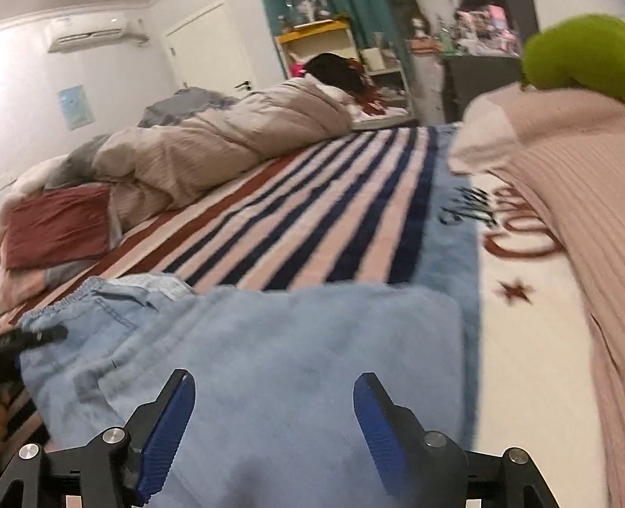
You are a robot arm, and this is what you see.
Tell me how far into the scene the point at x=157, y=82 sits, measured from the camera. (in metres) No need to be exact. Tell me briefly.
The camera is separated from the point at x=157, y=82 by 2.8m.
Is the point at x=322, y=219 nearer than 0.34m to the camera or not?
No
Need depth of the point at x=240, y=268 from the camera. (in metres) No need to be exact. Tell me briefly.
Along the camera's viewing axis, the point at x=240, y=268 is 0.4m out.
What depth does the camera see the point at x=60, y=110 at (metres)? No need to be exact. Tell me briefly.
Looking through the camera, the point at x=60, y=110 is about 1.8m away.
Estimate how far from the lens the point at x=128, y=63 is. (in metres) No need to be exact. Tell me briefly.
The distance from the camera to the point at x=128, y=63 is 2.4m.
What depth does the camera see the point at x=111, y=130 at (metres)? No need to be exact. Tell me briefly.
Looking through the camera, the point at x=111, y=130 is about 2.3m away.
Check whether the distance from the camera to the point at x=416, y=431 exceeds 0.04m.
Yes
